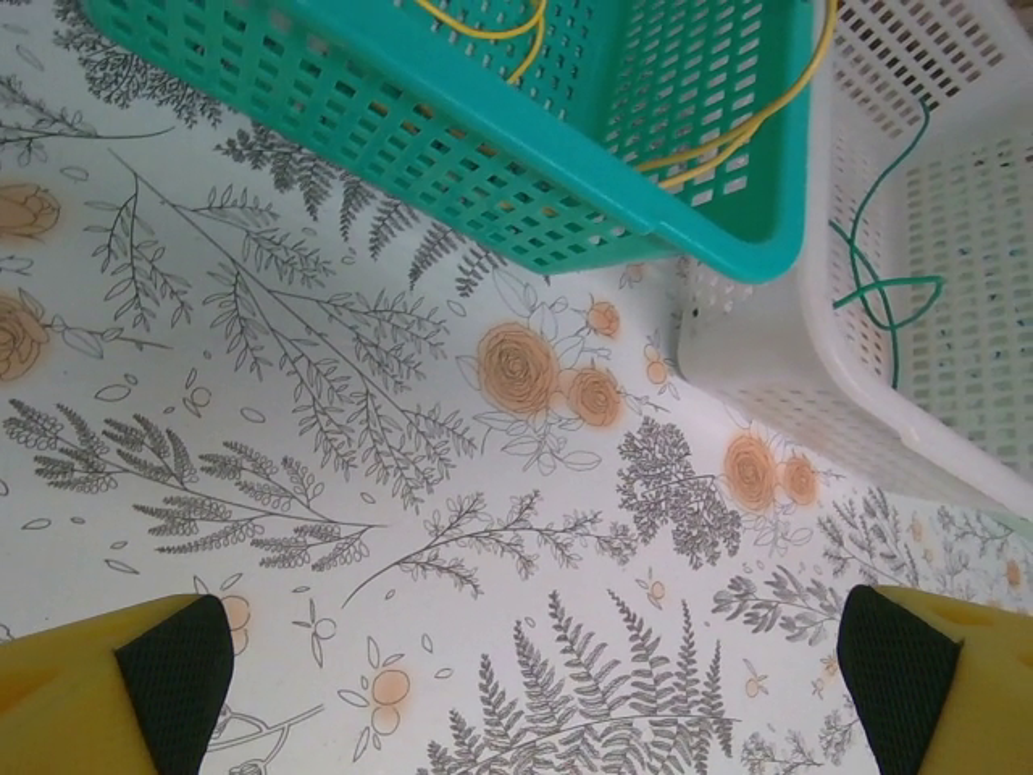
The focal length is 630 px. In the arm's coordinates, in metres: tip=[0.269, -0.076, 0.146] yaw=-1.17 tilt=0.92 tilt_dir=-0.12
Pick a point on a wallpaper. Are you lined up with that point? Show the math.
Wallpaper: pixel (493, 549)
Spot straight below the gripper: (306, 603)
Offset right in the image ≈ 0.068 m
Offset up in the image ≈ 0.019 m
Image right, in the arm's axes = (cos(yaw), sin(yaw)) = (cos(-1.17), sin(-1.17)) = (0.390, -0.921)
Image up, in the arm's axes = (-sin(yaw), cos(yaw)) = (0.921, 0.390)
Move = offset right × image right + offset up × image up = 0.068 × (0.390, -0.921) + 0.019 × (0.921, 0.390) = (0.044, -0.055) m
Target = tip + move = (0.269, -0.076) + (0.044, -0.055) = (0.313, -0.131) m
Length of the move = √(0.044² + (-0.055)²) = 0.070 m
Lined up (within 0.02 m)? 0.070 ≥ 0.02, so no
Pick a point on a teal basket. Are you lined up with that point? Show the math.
Teal basket: pixel (472, 125)
Spot straight below the gripper: (306, 603)
Offset right in the image ≈ 0.003 m
Offset up in the image ≈ 0.112 m
Image right, in the arm's axes = (cos(yaw), sin(yaw)) = (cos(-1.17), sin(-1.17)) = (0.390, -0.921)
Image up, in the arm's axes = (-sin(yaw), cos(yaw)) = (0.921, 0.390)
Move = offset right × image right + offset up × image up = 0.003 × (0.390, -0.921) + 0.112 × (0.921, 0.390) = (0.104, 0.041) m
Target = tip + move = (0.269, -0.076) + (0.104, 0.041) = (0.373, -0.035) m
Length of the move = √(0.104² + 0.041²) = 0.112 m
Lined up (within 0.02 m)? 0.112 ≥ 0.02, so no
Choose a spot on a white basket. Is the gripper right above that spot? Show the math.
White basket: pixel (948, 436)
Spot straight below the gripper: (306, 603)
Offset right in the image ≈ 0.199 m
Offset up in the image ≈ 0.056 m
Image right, in the arm's axes = (cos(yaw), sin(yaw)) = (cos(-1.17), sin(-1.17)) = (0.390, -0.921)
Image up, in the arm's axes = (-sin(yaw), cos(yaw)) = (0.921, 0.390)
Move = offset right × image right + offset up × image up = 0.199 × (0.390, -0.921) + 0.056 × (0.921, 0.390) = (0.129, -0.161) m
Target = tip + move = (0.269, -0.076) + (0.129, -0.161) = (0.398, -0.237) m
Length of the move = √(0.129² + (-0.161)²) = 0.206 m
Lined up (within 0.02 m)? 0.206 ≥ 0.02, so no
